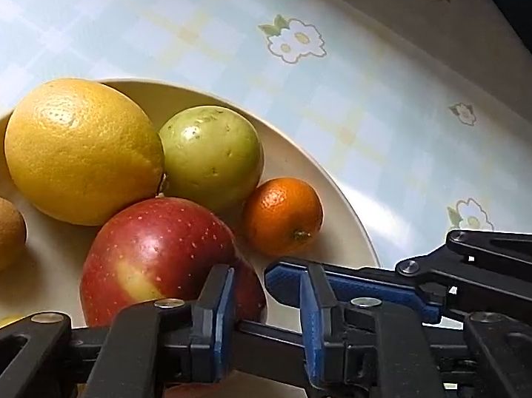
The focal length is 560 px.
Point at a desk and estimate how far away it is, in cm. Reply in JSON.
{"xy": [199, 2], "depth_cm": 33.2}
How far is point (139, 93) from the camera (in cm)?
24.3
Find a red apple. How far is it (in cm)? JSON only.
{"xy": [155, 254], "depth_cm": 15.8}
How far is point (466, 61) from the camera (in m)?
0.43
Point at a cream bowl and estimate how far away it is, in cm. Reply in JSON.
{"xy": [312, 171], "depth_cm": 26.2}
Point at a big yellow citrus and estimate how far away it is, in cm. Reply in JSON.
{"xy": [84, 150], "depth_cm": 18.3}
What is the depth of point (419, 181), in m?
0.33
